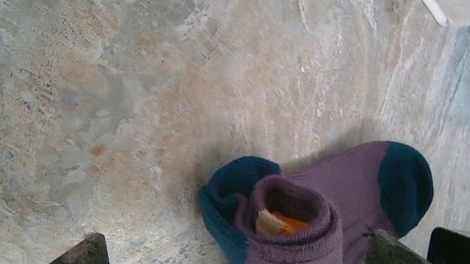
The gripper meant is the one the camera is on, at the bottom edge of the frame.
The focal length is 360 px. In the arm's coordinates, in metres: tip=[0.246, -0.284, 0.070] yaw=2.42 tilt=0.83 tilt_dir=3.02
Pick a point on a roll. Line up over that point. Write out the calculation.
Roll: pixel (293, 259)
Spot straight below the gripper: (130, 206)
Error right in the image ≈ 0.046 m
Error up in the image ≈ -0.021 m
Image right, in the arm's axes = (cos(yaw), sin(yaw)) = (cos(2.42), sin(2.42)) = (-0.751, 0.661)
Image up, in the arm's axes = (-sin(yaw), cos(yaw)) = (-0.661, -0.751)
Move = error right × image right + error up × image up = 0.046 × (-0.751, 0.661) + (-0.021) × (-0.661, -0.751) = (-0.021, 0.046) m
New position = tip + move = (0.246, -0.284) + (-0.021, 0.046) = (0.225, -0.238) m
Length of the move = √((-0.021)² + 0.046²) = 0.051 m
Lined up to begin with (within 0.02 m)? 0.051 ≥ 0.02, so no
